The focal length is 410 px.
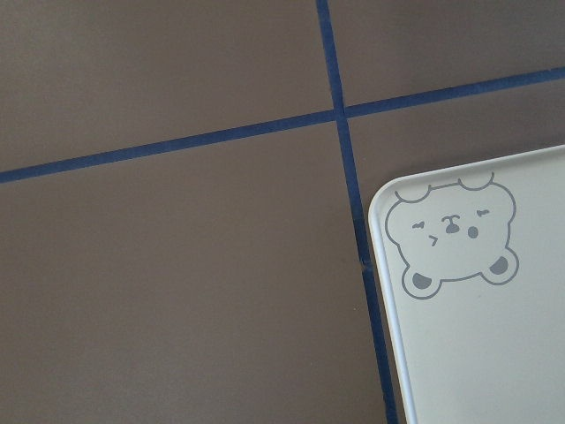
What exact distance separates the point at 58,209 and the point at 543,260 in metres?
0.43

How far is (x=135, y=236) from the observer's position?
0.37 meters

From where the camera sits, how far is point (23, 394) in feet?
1.26

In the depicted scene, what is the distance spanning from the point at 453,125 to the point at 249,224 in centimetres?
19.7

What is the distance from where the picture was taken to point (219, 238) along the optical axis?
0.37 meters

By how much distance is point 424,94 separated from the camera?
35.4 cm

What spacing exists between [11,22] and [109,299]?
0.26 m

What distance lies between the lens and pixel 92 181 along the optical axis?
0.37 meters

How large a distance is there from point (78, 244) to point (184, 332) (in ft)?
0.41

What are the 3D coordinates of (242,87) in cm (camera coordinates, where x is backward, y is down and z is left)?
(-35.9, -11.1, 3.6)

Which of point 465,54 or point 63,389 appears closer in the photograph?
point 465,54

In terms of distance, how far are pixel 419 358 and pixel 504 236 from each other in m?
0.13

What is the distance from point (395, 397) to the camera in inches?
14.56

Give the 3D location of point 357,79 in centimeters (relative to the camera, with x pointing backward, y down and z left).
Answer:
(-35.5, -11.6, -6.4)

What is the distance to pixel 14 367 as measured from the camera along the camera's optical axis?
1.259 feet

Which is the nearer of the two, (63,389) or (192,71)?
(192,71)

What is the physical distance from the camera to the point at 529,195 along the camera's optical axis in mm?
353

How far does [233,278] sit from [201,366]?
0.09 m

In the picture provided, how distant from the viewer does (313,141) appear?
36.0 centimetres

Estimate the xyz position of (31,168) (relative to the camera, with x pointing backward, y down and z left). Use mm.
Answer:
(-371, -42, 228)
